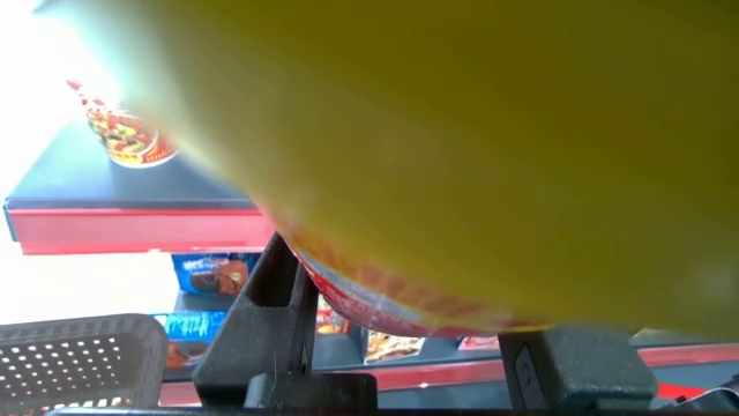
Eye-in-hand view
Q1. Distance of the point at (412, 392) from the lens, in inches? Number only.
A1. 26.5

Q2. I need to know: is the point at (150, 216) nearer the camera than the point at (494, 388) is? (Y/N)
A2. Y.

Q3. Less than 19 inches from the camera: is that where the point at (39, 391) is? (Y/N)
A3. Y.

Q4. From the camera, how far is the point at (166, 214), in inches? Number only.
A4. 12.6

